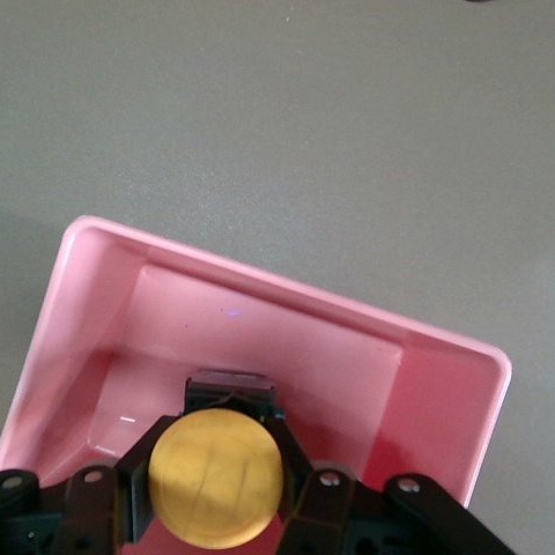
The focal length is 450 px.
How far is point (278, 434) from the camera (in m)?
0.144
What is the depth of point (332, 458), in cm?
20.8
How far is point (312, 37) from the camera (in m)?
0.209
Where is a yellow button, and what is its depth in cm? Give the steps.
Pixel: (214, 463)
Endpoints: (149, 478), (282, 478)
Size in pixels = 282 - 149 = 133 px
Real size: about 3.7 cm
Depth = focal length * real size / size in pixels = 450 * 3.7 / 133 = 12.5 cm
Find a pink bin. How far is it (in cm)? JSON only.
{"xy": [386, 393], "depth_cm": 20.8}
